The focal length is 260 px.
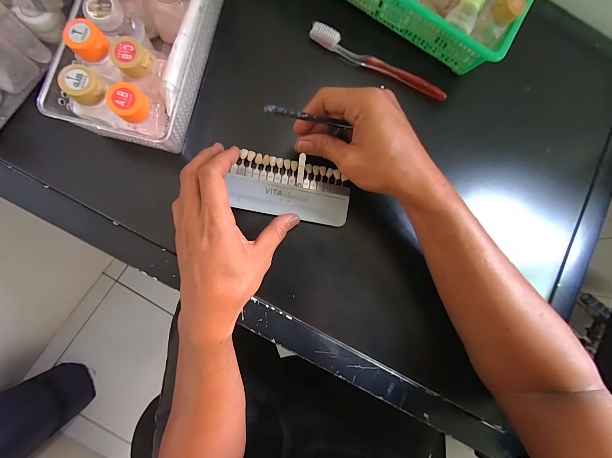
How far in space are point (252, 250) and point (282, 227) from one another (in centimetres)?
4.4

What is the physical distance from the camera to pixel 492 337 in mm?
250

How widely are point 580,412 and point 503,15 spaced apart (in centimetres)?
38.5

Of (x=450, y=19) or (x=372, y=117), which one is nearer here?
(x=372, y=117)

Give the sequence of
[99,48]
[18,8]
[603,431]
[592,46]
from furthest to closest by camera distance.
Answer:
1. [592,46]
2. [18,8]
3. [99,48]
4. [603,431]

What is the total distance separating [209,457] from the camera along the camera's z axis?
292mm

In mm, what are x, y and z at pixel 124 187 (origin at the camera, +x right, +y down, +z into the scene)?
(-246, -57, 357)

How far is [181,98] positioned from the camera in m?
0.258

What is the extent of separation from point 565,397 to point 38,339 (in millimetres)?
1244

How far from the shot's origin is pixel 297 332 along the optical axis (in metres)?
0.292

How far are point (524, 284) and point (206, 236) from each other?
0.978 feet

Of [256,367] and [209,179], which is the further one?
[256,367]

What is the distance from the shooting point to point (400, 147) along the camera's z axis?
22.8cm

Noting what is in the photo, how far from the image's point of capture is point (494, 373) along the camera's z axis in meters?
0.260

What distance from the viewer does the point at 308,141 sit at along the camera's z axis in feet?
0.898

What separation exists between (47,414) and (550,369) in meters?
1.099

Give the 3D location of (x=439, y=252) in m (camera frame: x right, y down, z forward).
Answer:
(0.131, 0.023, 0.257)

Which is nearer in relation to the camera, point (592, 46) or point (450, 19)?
point (450, 19)

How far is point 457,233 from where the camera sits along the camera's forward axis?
238 millimetres

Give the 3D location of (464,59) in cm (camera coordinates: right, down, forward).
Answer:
(19.6, -21.0, 32.5)

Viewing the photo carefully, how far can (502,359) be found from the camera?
250 mm

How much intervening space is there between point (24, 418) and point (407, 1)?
3.810 ft

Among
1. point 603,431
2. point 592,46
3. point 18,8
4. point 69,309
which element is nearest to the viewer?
point 603,431
